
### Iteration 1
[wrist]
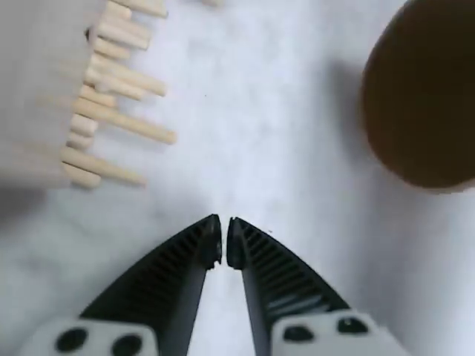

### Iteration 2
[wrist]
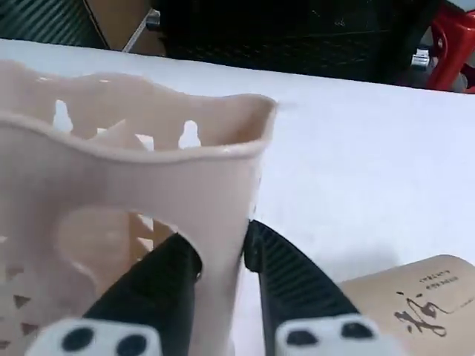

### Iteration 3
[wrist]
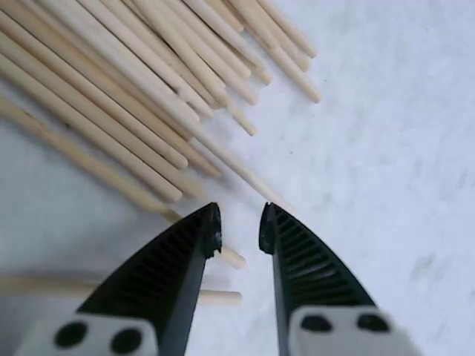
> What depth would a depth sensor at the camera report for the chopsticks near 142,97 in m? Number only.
0.135
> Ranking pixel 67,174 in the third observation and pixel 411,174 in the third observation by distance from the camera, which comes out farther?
pixel 411,174 in the third observation
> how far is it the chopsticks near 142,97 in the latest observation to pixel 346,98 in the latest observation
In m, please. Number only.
0.103
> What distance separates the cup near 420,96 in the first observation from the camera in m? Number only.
0.142
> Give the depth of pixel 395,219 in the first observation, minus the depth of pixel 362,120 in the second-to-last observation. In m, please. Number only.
-0.118
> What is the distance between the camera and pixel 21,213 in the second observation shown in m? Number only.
0.109
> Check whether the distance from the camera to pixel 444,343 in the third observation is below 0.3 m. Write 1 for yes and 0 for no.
1
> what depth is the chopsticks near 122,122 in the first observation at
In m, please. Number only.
0.133
